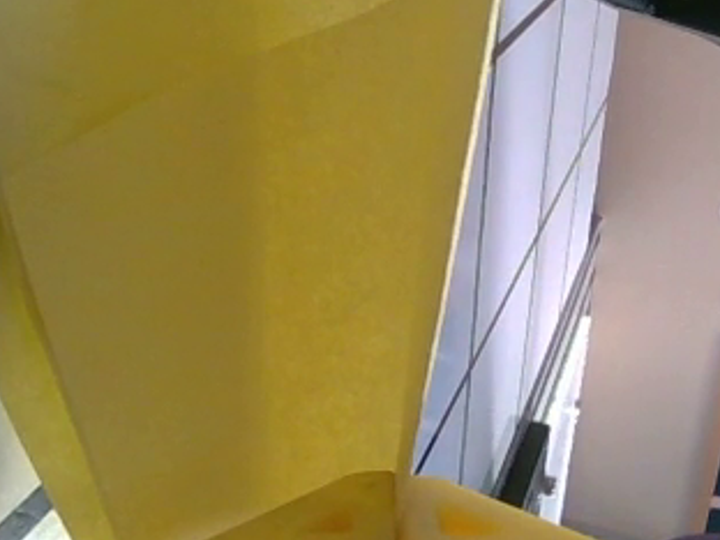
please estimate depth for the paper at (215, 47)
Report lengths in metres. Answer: 0.084 meters
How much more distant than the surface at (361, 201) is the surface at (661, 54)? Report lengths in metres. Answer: 0.470 meters
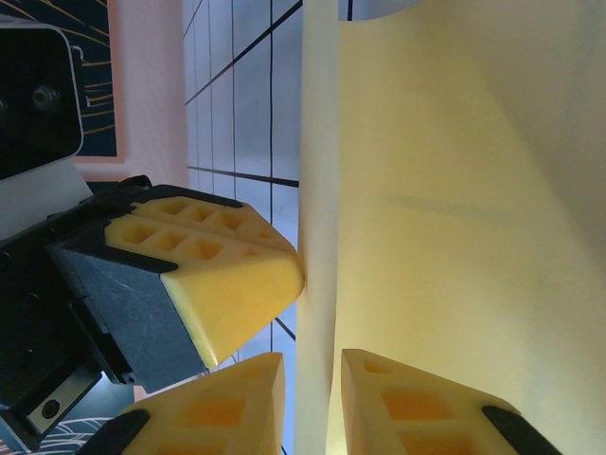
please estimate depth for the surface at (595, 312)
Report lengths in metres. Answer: 0.083 meters
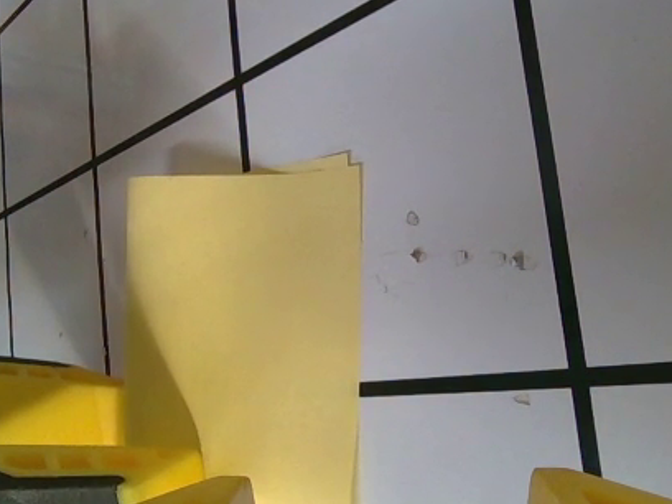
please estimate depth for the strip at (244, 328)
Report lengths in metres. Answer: 0.206 meters
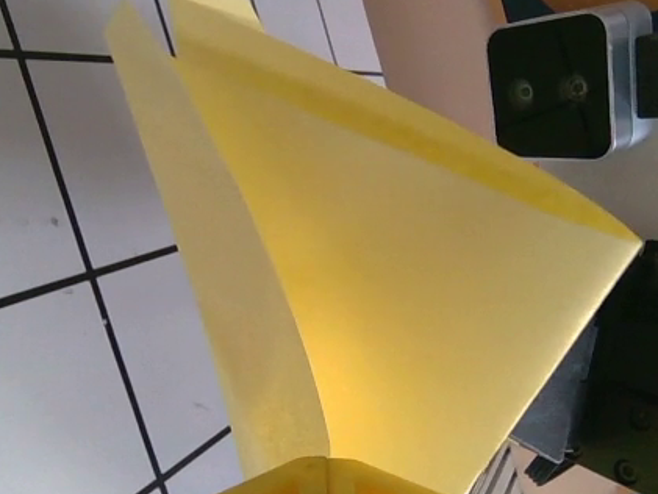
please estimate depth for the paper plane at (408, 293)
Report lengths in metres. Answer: 0.121 meters
